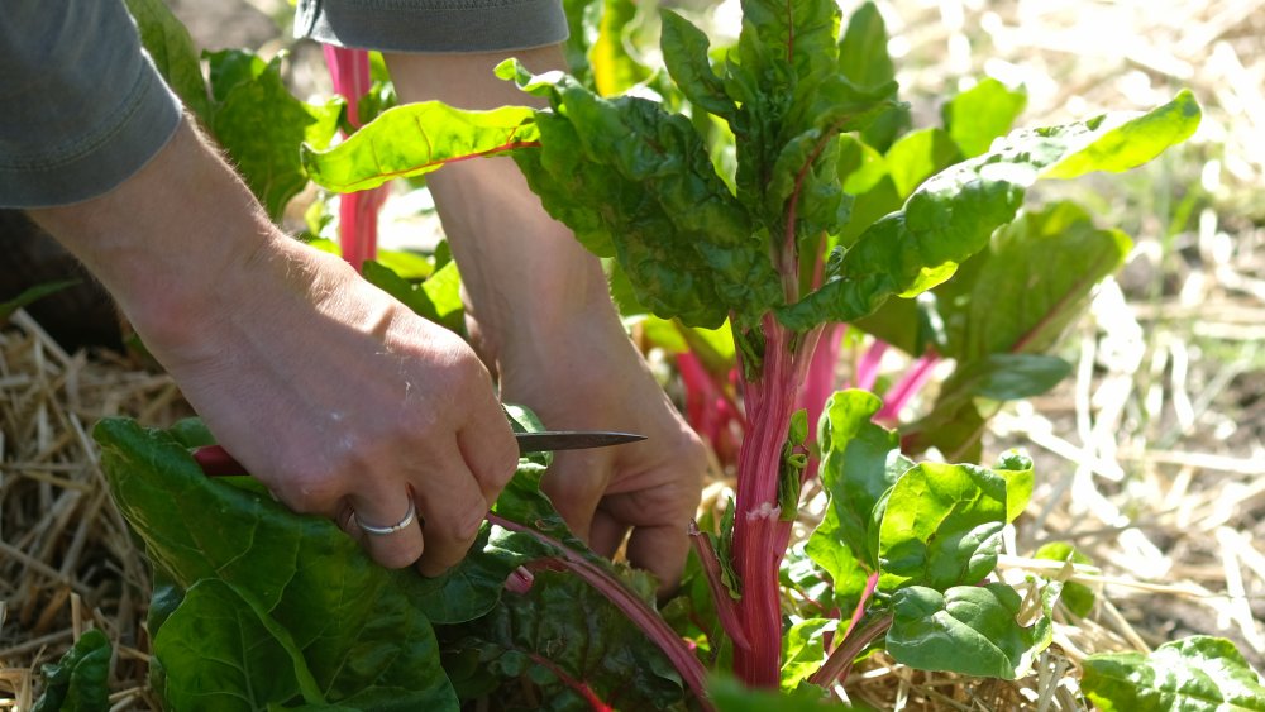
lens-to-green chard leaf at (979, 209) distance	798 mm.
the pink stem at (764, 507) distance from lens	899 mm.
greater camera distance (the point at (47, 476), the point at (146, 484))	The point at (47, 476).
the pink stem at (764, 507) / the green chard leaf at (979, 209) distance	177 mm.
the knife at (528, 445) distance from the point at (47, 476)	413 mm.
